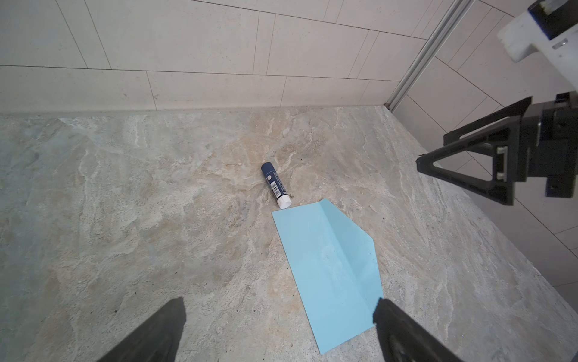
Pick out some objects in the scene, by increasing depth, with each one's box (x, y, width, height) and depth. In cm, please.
- light blue paper: [272, 199, 112, 155]; 36.2 cm
- dark blue glue stick: [261, 162, 30, 47]; 38.4 cm

